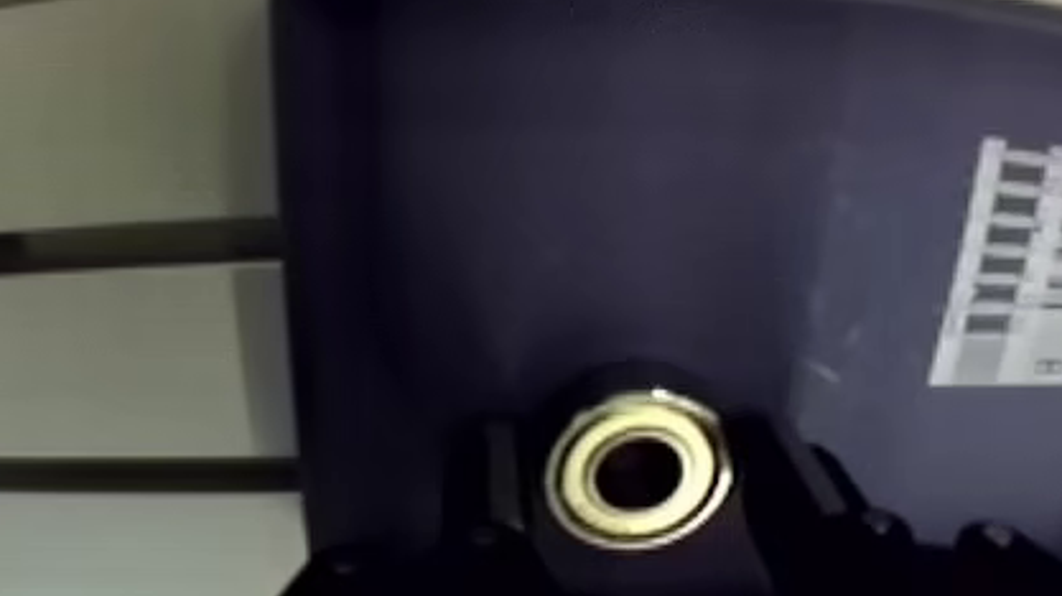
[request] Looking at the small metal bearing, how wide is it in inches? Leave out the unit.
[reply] 1.3
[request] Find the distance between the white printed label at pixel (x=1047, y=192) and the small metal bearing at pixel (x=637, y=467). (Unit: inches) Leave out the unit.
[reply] 3.7
